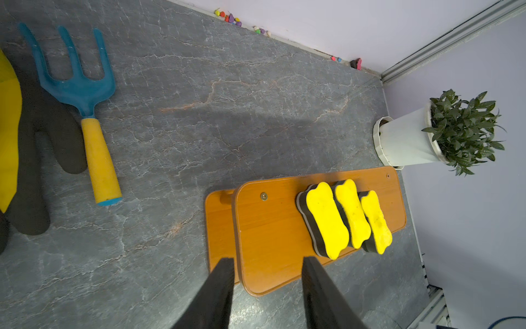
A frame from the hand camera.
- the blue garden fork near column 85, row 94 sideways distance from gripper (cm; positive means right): -22.7
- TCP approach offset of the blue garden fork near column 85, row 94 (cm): 18.3
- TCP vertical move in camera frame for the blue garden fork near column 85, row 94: up
